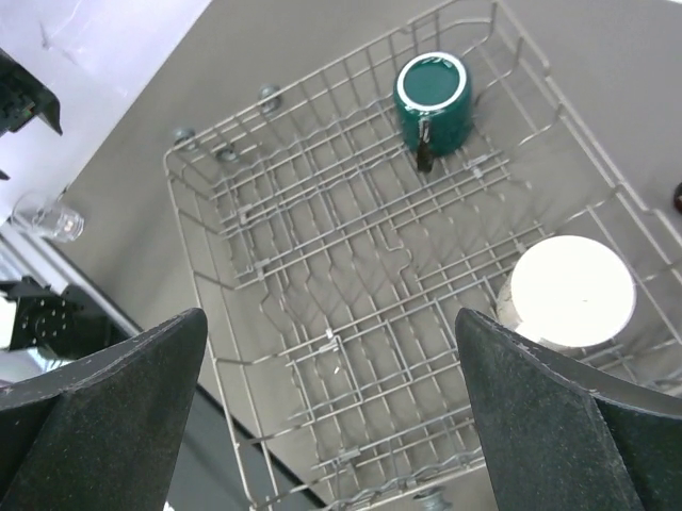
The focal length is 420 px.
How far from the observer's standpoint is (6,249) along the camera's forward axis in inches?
26.47

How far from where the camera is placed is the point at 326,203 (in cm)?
53.7

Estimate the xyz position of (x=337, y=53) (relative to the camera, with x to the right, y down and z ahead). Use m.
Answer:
(-0.005, -0.298, 0.603)

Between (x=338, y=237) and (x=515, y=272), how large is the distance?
238 millimetres

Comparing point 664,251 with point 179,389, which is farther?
point 664,251

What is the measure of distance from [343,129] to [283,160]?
91mm

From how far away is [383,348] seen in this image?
46.8cm

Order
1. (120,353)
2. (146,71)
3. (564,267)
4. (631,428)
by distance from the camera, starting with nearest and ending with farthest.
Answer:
(631,428) < (120,353) < (564,267) < (146,71)

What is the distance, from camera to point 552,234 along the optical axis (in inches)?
17.74

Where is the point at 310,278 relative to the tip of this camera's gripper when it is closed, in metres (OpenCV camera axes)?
(-0.034, 0.004, 0.367)

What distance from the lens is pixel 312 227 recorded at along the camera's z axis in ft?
1.750

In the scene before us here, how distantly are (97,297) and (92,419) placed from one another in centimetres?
59.7

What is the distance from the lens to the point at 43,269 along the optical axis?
0.639 metres

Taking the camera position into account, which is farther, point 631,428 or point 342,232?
point 342,232

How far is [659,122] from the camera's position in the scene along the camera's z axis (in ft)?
1.498

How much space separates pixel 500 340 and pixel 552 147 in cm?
44.9

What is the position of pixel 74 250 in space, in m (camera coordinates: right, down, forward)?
(-0.409, -0.013, 0.635)

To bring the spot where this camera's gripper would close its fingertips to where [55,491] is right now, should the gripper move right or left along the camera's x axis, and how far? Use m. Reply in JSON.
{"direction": "left", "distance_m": 0.045}

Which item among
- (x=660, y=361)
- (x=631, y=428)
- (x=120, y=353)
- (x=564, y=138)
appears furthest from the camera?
(x=564, y=138)

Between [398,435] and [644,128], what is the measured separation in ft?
1.418

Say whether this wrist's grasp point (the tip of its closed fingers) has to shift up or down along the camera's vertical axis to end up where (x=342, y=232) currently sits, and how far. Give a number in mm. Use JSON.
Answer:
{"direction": "up", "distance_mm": 53}

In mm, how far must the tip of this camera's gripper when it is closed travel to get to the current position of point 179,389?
54

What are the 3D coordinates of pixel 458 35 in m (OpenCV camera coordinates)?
(0.158, -0.301, 0.557)

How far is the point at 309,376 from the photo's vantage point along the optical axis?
0.482 m

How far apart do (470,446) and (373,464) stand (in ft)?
0.334

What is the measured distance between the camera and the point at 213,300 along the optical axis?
1.788 feet

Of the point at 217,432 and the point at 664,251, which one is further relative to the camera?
the point at 217,432
